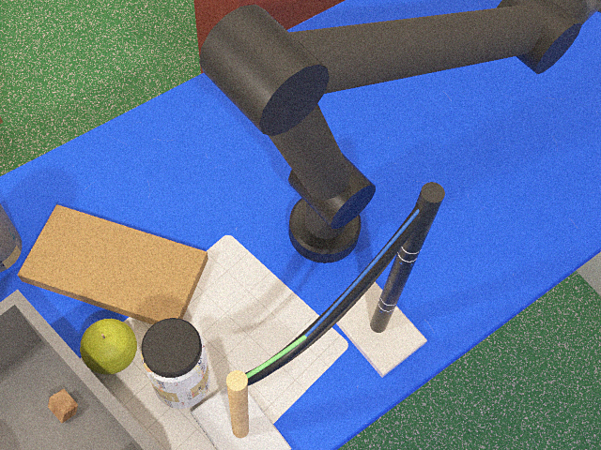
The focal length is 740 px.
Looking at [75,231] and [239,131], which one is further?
[239,131]

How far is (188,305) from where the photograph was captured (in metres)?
0.933

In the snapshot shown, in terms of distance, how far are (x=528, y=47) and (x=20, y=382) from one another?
2.288 feet

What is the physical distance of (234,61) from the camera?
569 millimetres

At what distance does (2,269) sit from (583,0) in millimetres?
779

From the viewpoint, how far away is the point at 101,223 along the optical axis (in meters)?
0.958

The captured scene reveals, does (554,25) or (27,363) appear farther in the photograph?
(27,363)

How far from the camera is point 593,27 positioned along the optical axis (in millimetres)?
1199

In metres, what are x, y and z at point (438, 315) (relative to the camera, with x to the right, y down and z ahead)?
(0.176, 0.116, 0.947)

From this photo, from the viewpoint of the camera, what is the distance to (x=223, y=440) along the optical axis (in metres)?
0.845

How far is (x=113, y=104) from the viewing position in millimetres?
2195

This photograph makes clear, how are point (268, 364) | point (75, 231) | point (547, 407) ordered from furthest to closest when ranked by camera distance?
point (547, 407), point (75, 231), point (268, 364)

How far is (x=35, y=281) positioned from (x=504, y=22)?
0.628 metres

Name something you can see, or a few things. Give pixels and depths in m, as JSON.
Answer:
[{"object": "box", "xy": [114, 266], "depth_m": 0.931}, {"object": "block", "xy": [62, 405], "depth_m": 0.841}, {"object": "jar", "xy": [176, 363], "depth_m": 0.762}]

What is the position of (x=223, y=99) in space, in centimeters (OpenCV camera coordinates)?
(-11.4, -18.4, 109.1)

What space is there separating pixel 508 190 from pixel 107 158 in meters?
0.562

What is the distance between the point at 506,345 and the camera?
1.904 m

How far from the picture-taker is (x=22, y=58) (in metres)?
2.258
